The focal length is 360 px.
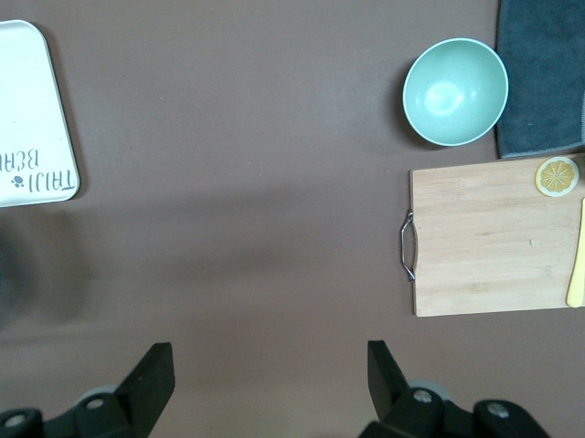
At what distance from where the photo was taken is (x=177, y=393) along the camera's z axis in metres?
0.64

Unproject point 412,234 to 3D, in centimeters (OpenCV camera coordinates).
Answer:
(18.3, 2.1, 54.7)

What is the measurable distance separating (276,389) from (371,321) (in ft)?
0.69

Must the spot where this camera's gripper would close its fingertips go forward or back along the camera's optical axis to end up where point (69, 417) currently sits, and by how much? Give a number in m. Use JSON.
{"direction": "back", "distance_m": 0.061}

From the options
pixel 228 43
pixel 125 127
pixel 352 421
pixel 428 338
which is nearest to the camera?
pixel 228 43

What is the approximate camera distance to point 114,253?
1.930 feet

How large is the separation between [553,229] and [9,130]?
85.3 centimetres

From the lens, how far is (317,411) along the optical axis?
2.055ft

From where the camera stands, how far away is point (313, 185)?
0.54 m

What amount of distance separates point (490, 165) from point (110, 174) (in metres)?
0.58

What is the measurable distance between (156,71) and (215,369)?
19.66 inches

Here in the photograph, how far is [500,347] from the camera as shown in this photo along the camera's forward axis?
577 millimetres

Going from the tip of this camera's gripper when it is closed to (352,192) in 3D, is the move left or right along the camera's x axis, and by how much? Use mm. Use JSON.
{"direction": "right", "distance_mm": 99}

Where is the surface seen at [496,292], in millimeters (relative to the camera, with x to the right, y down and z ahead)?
(316, 113, 549)

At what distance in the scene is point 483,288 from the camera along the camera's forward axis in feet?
1.80

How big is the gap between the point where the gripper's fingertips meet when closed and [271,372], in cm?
49.8

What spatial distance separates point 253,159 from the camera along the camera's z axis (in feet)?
1.77

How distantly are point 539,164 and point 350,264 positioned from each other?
31.0 cm

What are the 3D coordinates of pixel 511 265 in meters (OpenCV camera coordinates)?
(0.333, 0.070, 0.539)

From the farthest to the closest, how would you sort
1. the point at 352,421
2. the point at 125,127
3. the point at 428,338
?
the point at 352,421 > the point at 428,338 > the point at 125,127

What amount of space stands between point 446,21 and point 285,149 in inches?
11.19

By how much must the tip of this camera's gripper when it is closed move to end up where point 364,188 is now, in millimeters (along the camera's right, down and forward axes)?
(117, -109, 377)

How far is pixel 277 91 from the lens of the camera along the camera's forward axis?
20.38 inches

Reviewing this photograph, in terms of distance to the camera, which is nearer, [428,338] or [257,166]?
[257,166]

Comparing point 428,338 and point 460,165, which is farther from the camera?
point 428,338

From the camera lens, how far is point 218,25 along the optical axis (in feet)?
1.65
